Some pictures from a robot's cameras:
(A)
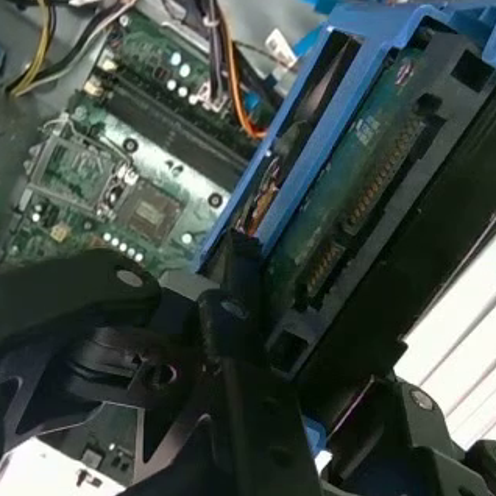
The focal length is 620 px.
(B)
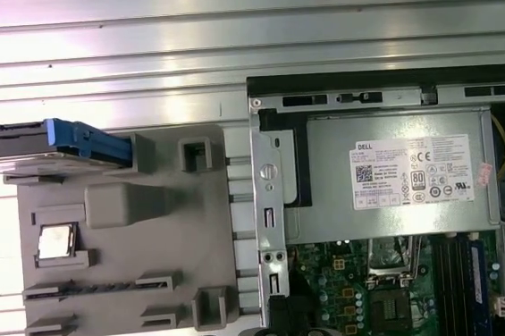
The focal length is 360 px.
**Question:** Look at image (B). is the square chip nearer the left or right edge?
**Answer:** right

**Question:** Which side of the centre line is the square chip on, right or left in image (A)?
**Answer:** left

